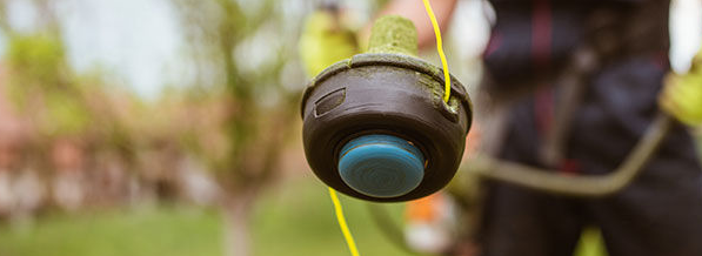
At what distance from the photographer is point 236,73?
346 cm

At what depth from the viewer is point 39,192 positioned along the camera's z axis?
10.1 meters

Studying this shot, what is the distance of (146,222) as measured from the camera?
29.7ft

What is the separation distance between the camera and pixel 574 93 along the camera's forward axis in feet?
5.29

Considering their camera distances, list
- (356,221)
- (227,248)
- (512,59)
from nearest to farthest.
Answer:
(512,59), (227,248), (356,221)

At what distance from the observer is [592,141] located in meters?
1.63

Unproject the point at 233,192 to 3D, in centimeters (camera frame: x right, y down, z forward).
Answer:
(-52, 29, 360)

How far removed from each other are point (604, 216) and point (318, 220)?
7420 millimetres

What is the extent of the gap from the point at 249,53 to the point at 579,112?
6.88ft

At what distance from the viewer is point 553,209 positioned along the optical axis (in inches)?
65.6

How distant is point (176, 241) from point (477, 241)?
7.02m

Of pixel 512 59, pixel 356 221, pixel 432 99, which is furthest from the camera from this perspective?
pixel 356 221

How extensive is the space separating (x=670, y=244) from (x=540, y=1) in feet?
1.87

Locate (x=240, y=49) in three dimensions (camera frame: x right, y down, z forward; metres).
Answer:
(-0.47, -0.33, 3.45)

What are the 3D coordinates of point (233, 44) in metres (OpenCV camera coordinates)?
(-0.49, -0.35, 3.42)

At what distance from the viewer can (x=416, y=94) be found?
774 mm

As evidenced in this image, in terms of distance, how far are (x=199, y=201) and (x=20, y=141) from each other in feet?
29.3

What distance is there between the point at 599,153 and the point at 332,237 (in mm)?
6884

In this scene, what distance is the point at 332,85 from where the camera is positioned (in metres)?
0.81

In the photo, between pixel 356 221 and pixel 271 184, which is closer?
pixel 271 184

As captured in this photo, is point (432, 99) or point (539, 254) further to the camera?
point (539, 254)

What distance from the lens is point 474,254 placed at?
6.79 ft

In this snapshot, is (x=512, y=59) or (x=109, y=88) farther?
(x=109, y=88)
